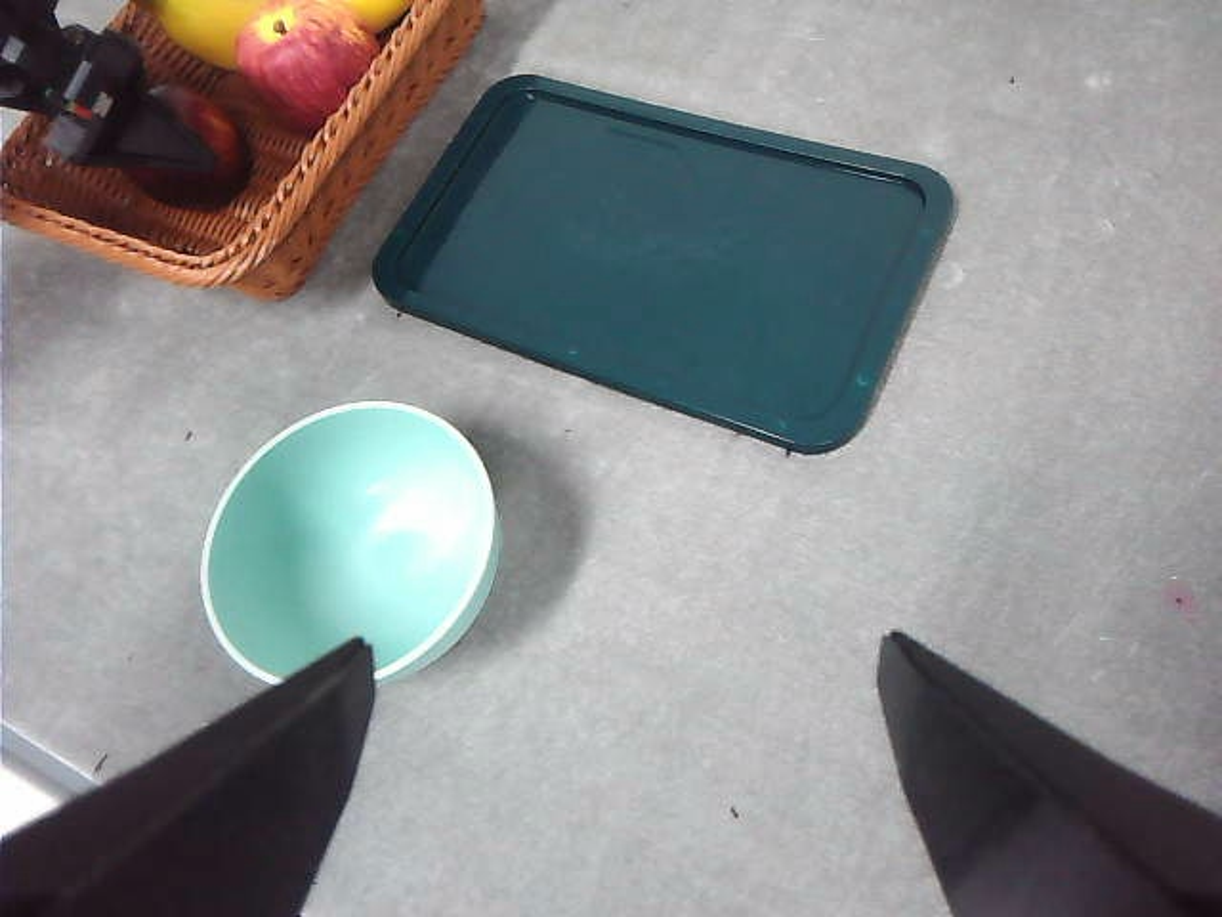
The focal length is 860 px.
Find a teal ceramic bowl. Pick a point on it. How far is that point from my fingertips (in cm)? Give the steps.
Where the fingertips would meet: at (633, 662), depth ≈ 12.3 cm
Teal ceramic bowl: at (352, 541), depth ≈ 39.8 cm
Forward = object depth − fingertip depth = 39.8 − 12.3 = 27.5 cm
Right of the fingertips ≈ -12.7 cm
Down from the fingertips ≈ 1.0 cm
Distance = √(forward² + right² + down²) = √(27.5² + (-12.7)² + 1.0²) = 30.3 cm
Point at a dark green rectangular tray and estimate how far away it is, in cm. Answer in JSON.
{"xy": [669, 249], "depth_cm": 43.7}
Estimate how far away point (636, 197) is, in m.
0.455
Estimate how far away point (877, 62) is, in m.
0.468
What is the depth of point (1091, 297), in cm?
39.0
